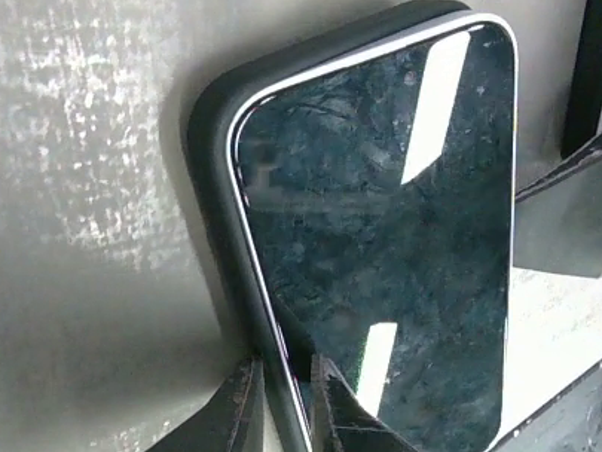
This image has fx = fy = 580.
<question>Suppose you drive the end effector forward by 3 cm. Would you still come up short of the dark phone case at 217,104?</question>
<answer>No</answer>
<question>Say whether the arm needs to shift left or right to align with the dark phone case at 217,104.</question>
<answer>Left</answer>
